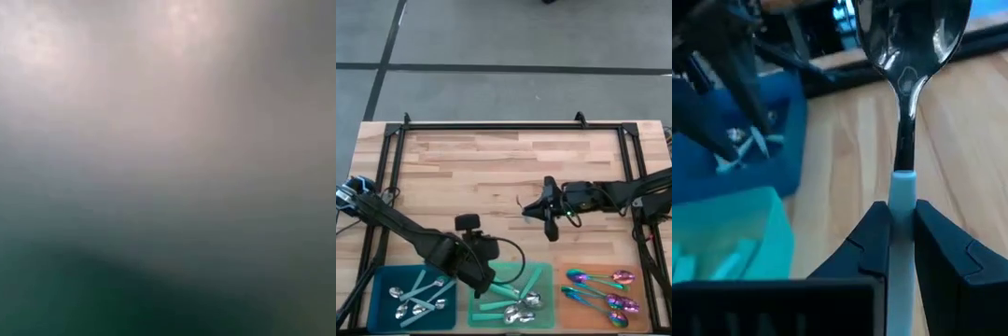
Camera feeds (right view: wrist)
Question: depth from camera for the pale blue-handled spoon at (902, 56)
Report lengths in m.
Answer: 0.092 metres

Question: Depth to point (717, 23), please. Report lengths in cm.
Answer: 17.6 centimetres

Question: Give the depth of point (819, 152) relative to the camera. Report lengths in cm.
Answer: 45.8 centimetres

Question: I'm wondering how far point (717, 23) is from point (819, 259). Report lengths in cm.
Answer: 23.0 centimetres

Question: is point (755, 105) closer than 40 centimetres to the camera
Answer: yes

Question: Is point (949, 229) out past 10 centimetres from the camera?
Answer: no

